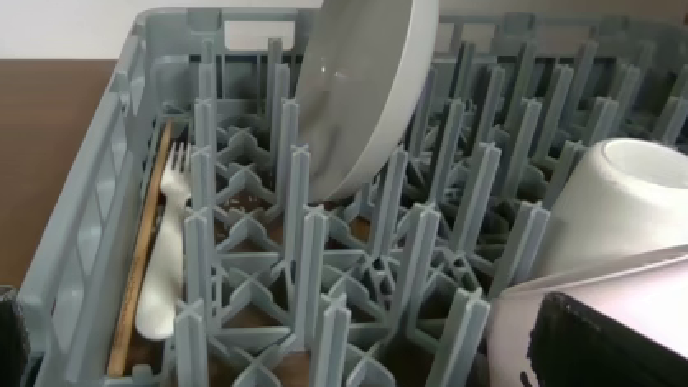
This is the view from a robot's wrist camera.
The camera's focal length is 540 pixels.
### Fingertips: closer than 20 centimetres to the thin wooden stick at (142, 249)? (Y/N)
N.

### is the plate at (369, 51) left of the jaws
(Y/N)
N.

### How far do I need to slide sideways to line up with the fork at (163, 277)? Round it.
Left 6 centimetres.

### In the approach direction, what's the distance between the fingertips and the plate at (369, 51)? Round it.
Around 28 centimetres.

### Along the approach direction, how far is the fork at (163, 277) past the fingertips? Round it.
Around 16 centimetres.

